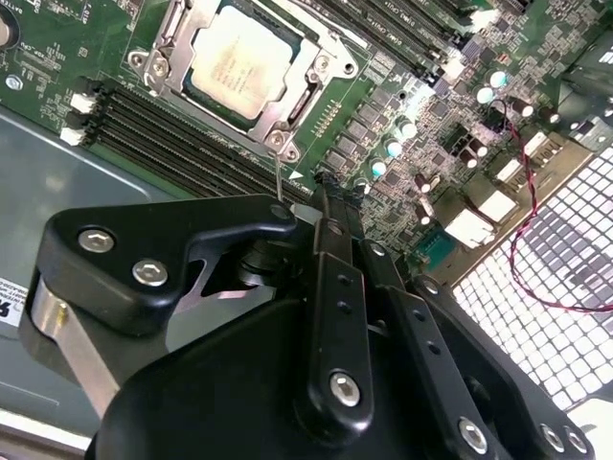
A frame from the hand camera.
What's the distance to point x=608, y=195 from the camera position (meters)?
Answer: 0.16
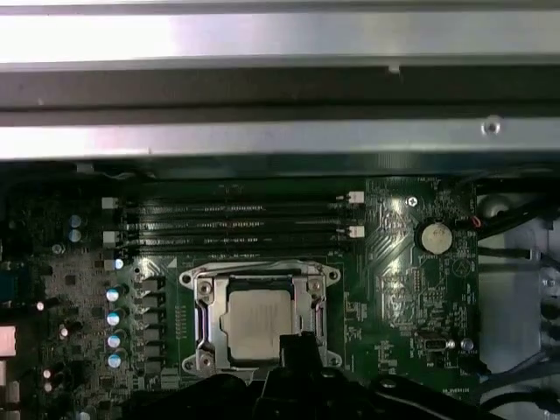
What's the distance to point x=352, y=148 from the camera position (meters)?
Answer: 0.07
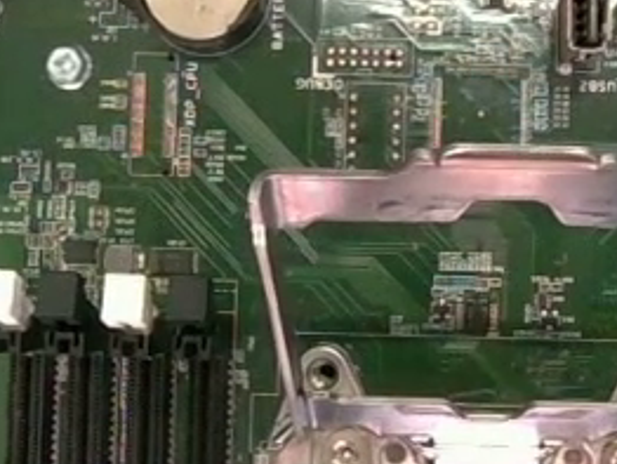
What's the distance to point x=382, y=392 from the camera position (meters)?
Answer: 0.16
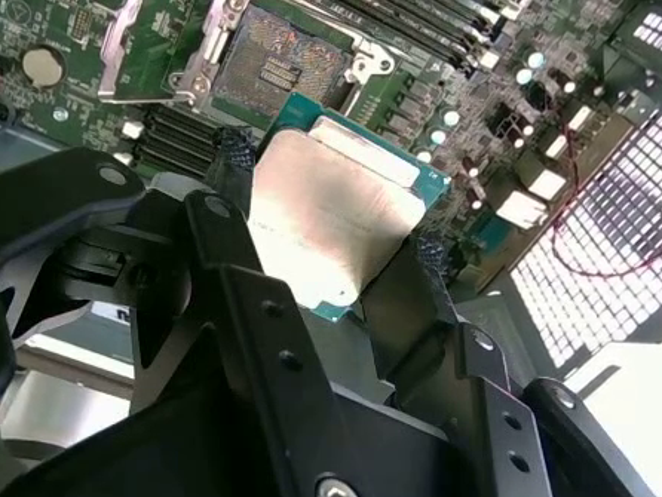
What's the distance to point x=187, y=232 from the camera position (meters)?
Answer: 0.10
